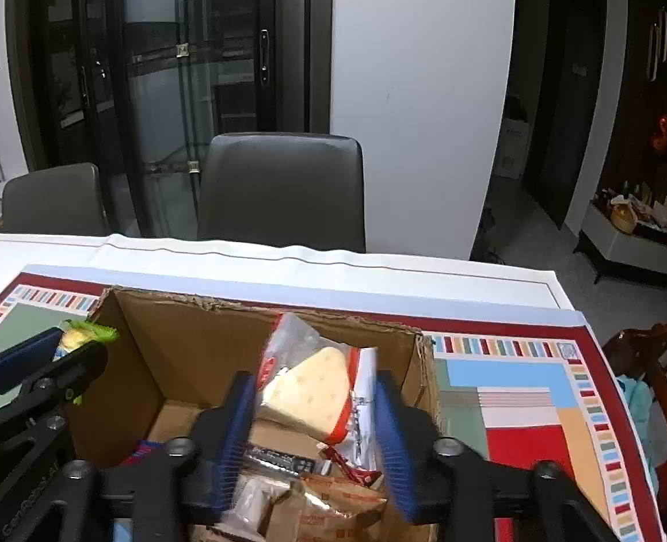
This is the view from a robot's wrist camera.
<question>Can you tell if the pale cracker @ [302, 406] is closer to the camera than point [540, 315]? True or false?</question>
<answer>True.</answer>
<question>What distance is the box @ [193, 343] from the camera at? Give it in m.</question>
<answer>0.251 meters.</answer>
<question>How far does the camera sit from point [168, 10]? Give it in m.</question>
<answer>0.988 meters.</answer>
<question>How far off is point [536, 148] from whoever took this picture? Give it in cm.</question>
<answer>272.1 centimeters.</answer>
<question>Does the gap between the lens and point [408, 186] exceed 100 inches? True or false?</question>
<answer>False.</answer>
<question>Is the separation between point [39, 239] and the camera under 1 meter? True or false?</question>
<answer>True.</answer>
